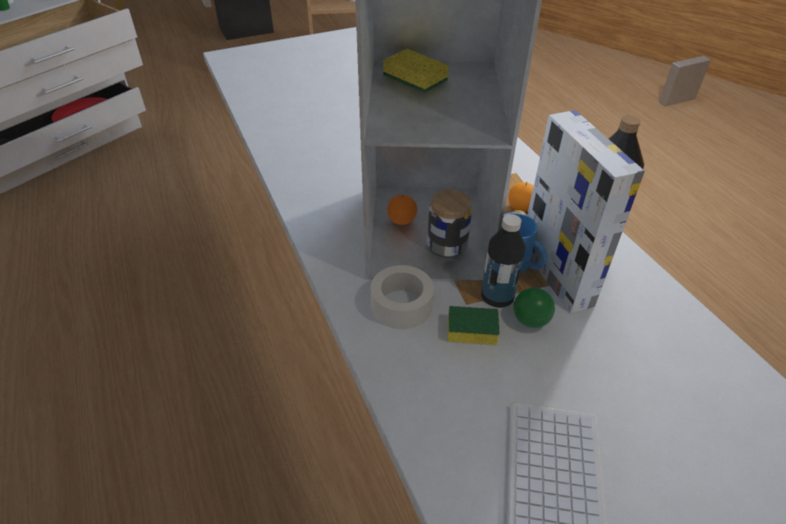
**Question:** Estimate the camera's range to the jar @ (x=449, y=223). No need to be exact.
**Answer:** Approx. 109 cm

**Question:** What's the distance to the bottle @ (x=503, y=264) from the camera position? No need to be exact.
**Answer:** Approx. 99 cm

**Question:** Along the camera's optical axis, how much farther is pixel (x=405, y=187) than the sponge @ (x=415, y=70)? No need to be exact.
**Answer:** Approx. 30 cm

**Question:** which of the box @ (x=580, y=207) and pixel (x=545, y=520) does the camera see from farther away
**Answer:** The box @ (x=580, y=207)

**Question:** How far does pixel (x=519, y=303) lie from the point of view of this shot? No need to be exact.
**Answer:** Approx. 100 cm

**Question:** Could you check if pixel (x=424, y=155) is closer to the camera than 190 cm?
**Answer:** Yes

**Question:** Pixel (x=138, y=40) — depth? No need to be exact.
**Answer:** Approx. 335 cm

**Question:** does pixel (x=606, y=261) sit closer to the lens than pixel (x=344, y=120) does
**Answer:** Yes

